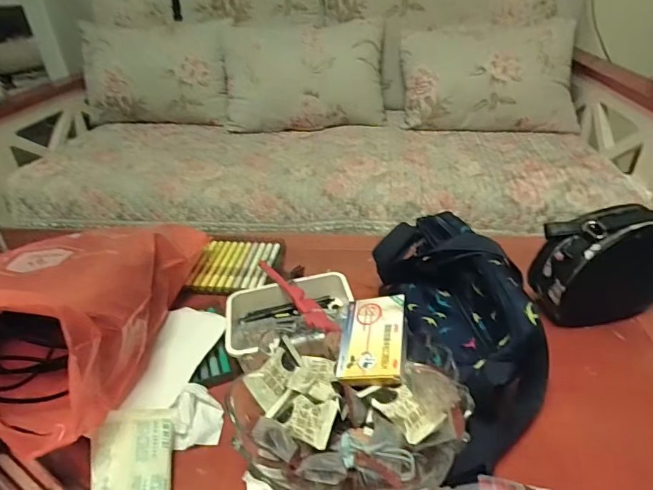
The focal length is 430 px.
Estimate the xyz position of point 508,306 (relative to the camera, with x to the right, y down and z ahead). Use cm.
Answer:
(17.6, 6.0, 41.6)

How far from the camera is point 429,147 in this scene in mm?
1286

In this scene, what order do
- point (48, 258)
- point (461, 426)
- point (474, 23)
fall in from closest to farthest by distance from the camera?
point (461, 426), point (48, 258), point (474, 23)

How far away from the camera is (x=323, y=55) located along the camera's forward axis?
1433mm

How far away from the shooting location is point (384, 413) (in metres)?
0.394

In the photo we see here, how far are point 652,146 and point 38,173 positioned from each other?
1584 millimetres

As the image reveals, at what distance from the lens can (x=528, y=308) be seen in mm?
407

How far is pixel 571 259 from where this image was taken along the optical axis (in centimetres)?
53.4

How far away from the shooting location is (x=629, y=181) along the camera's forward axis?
3.528 ft

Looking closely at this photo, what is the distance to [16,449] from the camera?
1.363 feet

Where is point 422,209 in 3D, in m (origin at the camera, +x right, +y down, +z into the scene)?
(0.243, -0.089, 1.085)

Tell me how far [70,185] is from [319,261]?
727mm

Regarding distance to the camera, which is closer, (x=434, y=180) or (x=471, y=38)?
(x=434, y=180)

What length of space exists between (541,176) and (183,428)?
3.387 feet

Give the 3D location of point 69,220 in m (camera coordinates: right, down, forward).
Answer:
(-0.729, -0.070, 1.218)

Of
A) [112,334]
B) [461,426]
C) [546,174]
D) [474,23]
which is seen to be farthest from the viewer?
[474,23]

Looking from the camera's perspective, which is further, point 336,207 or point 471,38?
point 471,38

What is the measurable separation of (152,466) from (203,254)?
1.334 ft

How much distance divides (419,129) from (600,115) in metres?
0.555

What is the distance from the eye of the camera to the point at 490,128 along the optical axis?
55.15 inches

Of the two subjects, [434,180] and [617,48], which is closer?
[434,180]

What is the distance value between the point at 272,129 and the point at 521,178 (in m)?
0.828

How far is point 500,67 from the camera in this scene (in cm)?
136.4
